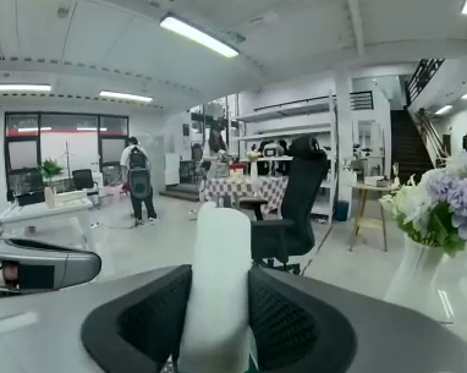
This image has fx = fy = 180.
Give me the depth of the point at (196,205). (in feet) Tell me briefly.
That's 13.0 feet.
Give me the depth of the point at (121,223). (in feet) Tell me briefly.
That's 9.2 feet.
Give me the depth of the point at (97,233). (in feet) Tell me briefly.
That's 7.8 feet.
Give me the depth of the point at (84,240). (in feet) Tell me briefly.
That's 3.1 feet.
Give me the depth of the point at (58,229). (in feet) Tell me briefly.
That's 3.3 feet.
